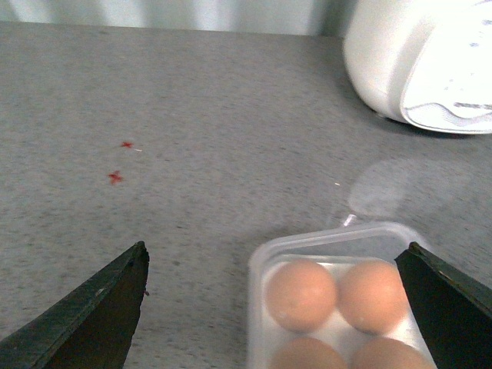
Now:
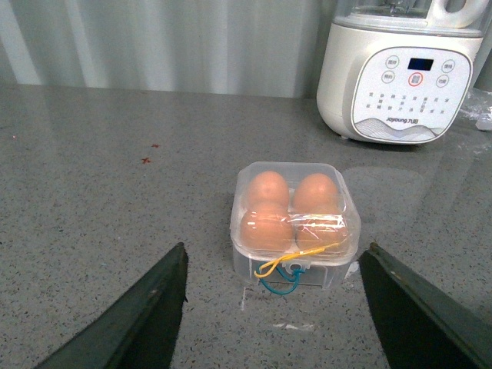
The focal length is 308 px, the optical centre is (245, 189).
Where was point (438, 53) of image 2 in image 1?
out of view
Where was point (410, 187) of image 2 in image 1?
[476, 210]
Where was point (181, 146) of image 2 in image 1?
[163, 143]
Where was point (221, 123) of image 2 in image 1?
[214, 91]
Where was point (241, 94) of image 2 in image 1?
[236, 31]
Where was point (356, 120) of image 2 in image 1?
[408, 104]
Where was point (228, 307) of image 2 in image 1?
out of view
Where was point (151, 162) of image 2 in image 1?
[122, 181]
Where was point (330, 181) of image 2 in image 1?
hidden
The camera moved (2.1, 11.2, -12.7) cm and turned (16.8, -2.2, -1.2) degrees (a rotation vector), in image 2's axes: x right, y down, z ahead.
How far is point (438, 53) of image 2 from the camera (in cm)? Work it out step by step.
Match in image 1: out of view, so can't triangulate
Depth by eye ~ 39.5 cm
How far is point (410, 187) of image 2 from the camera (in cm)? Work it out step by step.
Match in image 1: (476, 210)
Lens distortion: small
Corrected for the turn = (476, 210) rotated by (-16.8, 2.2, 1.2) degrees = (511, 313)
Disparity in y = 313 - 187 = 126 px
Pixels from centre = 313 - 189 = 124 px
Depth = (focal length * move down - pixels from centre * move ahead) / disparity = (308 * 11.2 - 124 * (-12.7)) / 126 = (3449.6 - (-1574.8)) / 126 = 5024.4 / 126 = 39.9 cm
